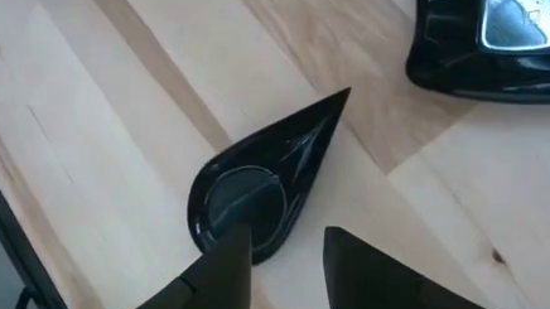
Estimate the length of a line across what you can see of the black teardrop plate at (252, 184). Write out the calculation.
Real size ~ 3.9 cm
Opposite edges: (227, 148), (311, 186)
Size in the image = sqrt((311 - 227)**2 + (186 - 148)**2) = 92 px
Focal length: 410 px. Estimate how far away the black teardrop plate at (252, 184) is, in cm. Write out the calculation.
Depth = focal length * real size / size in the image = 410 * 3.9 / 92 = 17.4 cm
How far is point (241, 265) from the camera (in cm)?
8.2
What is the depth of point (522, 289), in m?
0.153
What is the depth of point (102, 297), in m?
0.240
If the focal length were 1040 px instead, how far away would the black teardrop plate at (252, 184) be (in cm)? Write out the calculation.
Depth = focal length * real size / size in the image = 1040 * 3.9 / 92 = 44.1 cm
